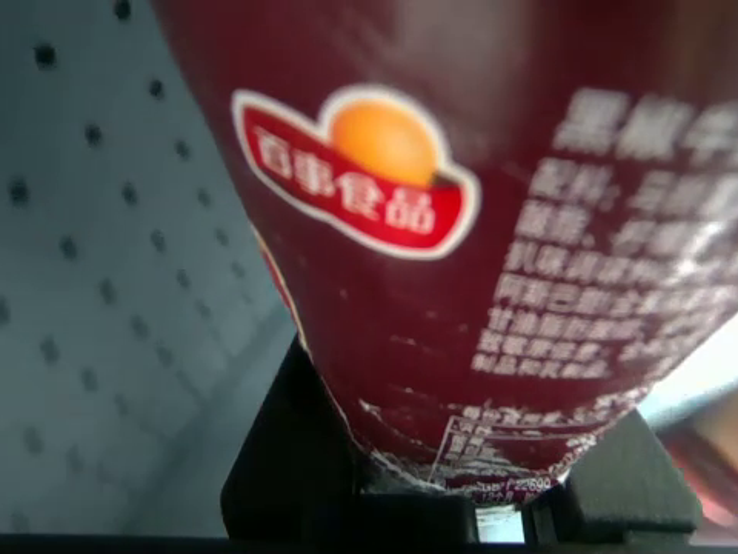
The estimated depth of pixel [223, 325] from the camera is 0.227 meters.
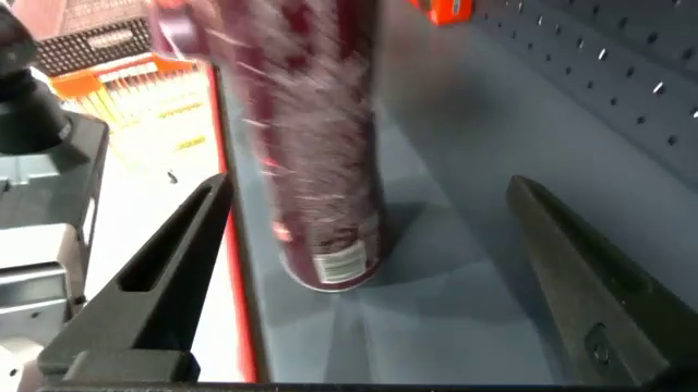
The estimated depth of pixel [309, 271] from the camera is 0.191 meters.
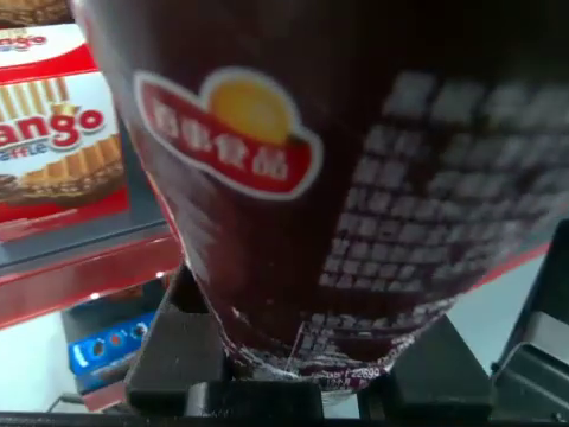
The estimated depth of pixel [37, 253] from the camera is 0.266 meters.
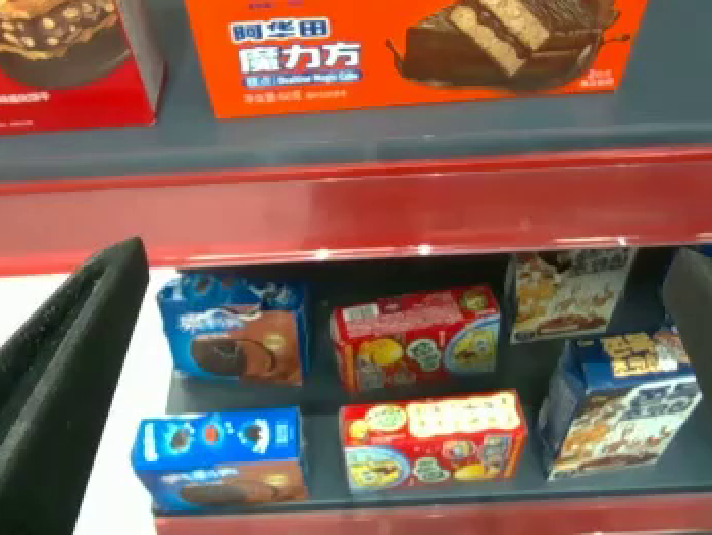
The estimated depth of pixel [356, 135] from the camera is 0.263 meters.
